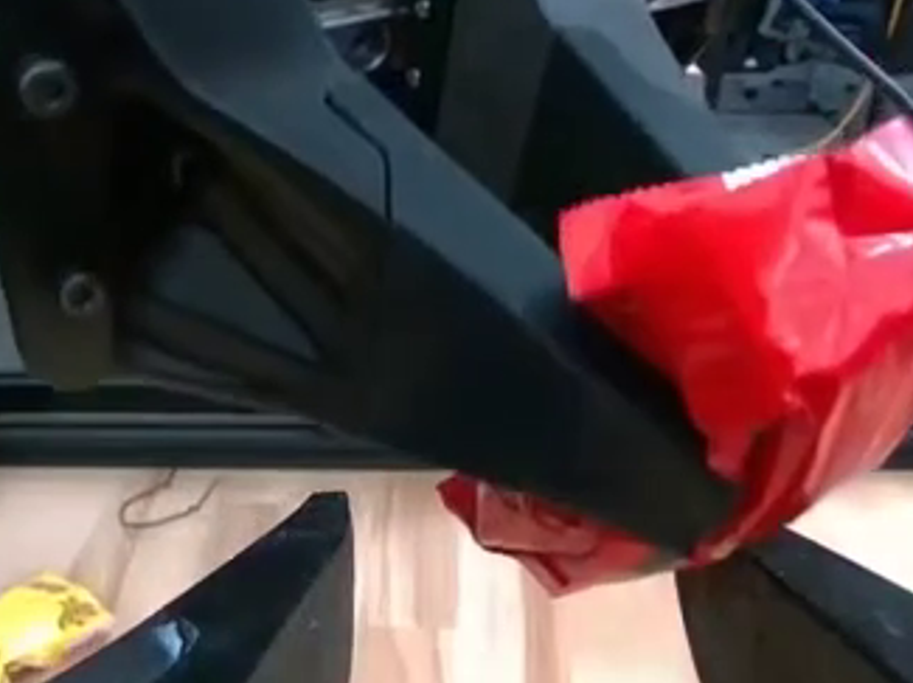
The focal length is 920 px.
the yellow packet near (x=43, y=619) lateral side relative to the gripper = left
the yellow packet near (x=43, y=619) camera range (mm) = 367
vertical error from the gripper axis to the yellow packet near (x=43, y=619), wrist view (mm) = down by 162
